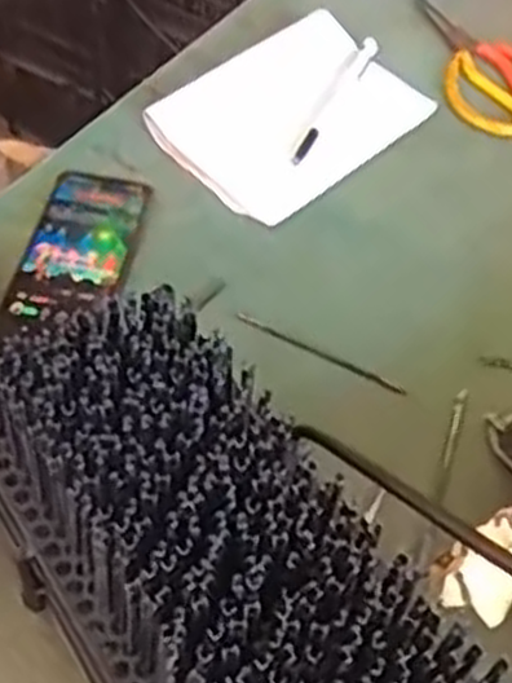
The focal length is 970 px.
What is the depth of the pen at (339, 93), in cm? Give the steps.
Edge pixels: (375, 38), (291, 161)
True span across the view ≈ 11.9 cm
Apparent span = √((375 − 291)² + (161 − 38)²) = 149 px
Depth = focal length × true span / apparent span = 970 × 11.9 / 149 = 77.5 cm
